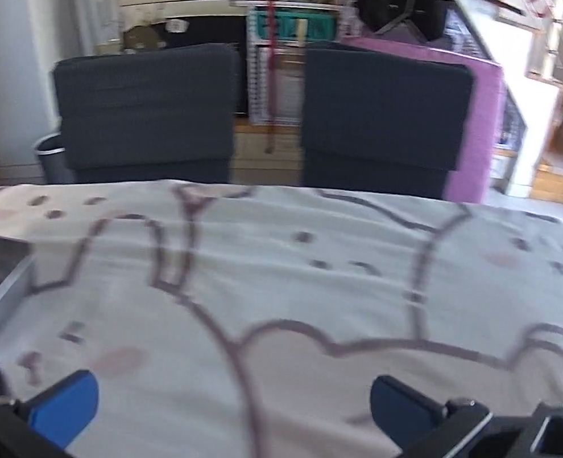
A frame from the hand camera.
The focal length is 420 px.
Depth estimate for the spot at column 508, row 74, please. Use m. 1.791
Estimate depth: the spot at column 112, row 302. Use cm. 35.9
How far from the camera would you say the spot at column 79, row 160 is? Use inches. 33.9
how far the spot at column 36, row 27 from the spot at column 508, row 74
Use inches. 90.6
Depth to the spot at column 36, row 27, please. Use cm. 165.7
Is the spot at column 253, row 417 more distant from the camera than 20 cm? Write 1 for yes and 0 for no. 1
